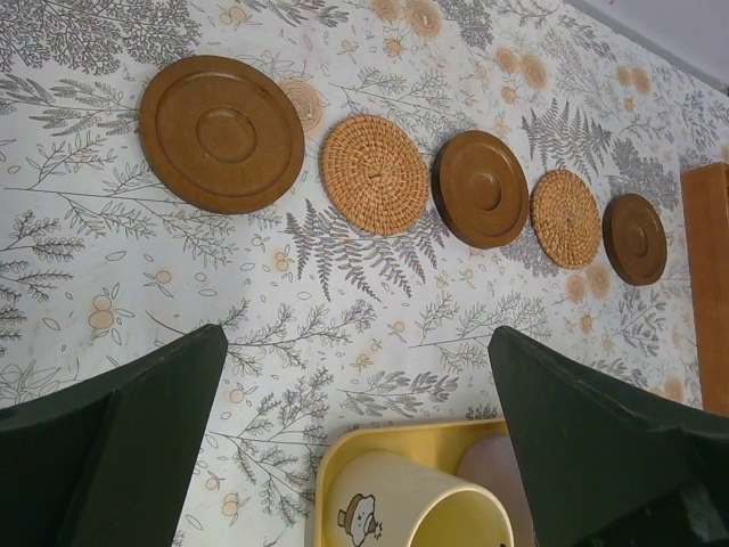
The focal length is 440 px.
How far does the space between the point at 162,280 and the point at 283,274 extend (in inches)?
3.09

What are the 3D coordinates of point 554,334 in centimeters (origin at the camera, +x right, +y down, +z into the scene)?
(18.5, 5.4, 43.8)

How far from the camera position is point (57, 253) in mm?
251

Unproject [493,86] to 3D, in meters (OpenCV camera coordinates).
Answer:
(0.127, -0.195, 0.444)

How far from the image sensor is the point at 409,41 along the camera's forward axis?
398 millimetres

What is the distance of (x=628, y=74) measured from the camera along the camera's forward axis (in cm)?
56.9

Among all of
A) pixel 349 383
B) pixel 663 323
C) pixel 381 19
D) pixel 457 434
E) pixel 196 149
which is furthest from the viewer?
pixel 663 323

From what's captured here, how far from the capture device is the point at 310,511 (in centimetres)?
30.1

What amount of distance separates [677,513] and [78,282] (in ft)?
0.94

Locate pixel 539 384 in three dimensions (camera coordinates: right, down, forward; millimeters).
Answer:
(43, 26, 111)

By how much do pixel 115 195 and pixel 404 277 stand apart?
213 mm

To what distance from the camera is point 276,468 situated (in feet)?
0.96

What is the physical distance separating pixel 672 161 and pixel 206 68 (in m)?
0.60

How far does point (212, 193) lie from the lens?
0.944 feet

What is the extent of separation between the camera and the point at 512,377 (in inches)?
5.16

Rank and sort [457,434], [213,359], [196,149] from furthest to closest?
[457,434] → [196,149] → [213,359]

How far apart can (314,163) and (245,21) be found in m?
0.12

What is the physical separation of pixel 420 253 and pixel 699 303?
0.43 metres

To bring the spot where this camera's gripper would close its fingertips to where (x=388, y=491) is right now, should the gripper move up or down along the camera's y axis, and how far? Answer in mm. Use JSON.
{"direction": "down", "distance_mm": 107}

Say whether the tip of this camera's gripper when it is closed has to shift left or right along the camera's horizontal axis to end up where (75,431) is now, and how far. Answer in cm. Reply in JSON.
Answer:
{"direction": "left", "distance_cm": 4.5}

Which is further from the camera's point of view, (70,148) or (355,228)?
(355,228)

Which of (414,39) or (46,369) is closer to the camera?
(46,369)

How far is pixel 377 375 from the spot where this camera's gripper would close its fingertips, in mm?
198

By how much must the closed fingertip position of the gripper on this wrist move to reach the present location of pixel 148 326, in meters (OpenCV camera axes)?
(-0.130, 0.010, 0.120)

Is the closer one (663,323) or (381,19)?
(381,19)

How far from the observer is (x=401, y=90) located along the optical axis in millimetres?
386

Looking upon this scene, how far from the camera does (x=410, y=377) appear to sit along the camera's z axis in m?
0.35
